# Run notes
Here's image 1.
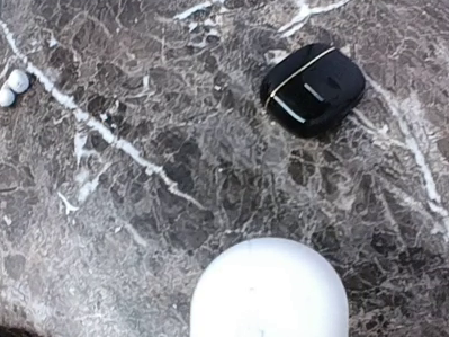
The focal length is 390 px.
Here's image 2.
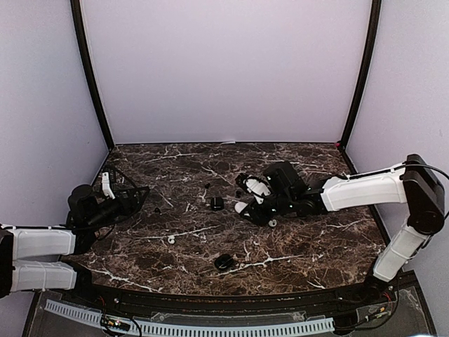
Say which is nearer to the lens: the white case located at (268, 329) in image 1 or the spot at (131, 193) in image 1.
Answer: The closer one is the white case located at (268, 329) in image 1.
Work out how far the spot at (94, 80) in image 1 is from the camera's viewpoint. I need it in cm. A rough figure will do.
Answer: Around 24 centimeters.
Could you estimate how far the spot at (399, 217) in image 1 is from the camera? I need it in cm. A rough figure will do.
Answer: It's about 18 centimeters away.
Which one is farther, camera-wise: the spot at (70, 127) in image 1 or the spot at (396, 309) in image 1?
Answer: The spot at (70, 127) in image 1 sits farther back.
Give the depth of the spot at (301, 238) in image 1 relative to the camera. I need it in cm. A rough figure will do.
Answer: 18 centimeters or so.
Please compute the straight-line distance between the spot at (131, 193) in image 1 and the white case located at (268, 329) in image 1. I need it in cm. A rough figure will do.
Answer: I'd say 14 centimeters.
